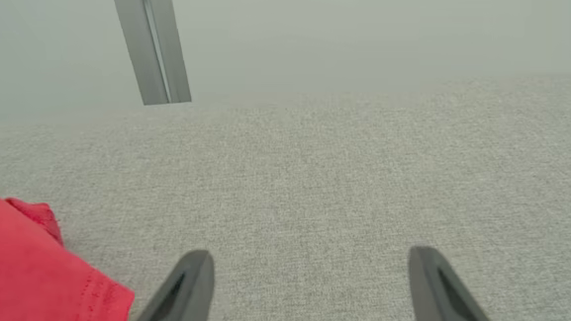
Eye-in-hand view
Of the surface at 275,258 and the surface at 526,17, the more distant from the viewpoint is the surface at 526,17.
A string stretched from the surface at 313,214 to the surface at 510,210 would measure 11.0 centimeters.
The surface at 525,148 is at a depth of 32.9 centimeters.
The depth at the surface at 126,86 is 75.9 centimeters.
Seen from the camera, the surface at 510,210 lies at a depth of 26.8 centimeters.
The estimated depth of the surface at 186,178 from the camera is 31.7 centimeters.
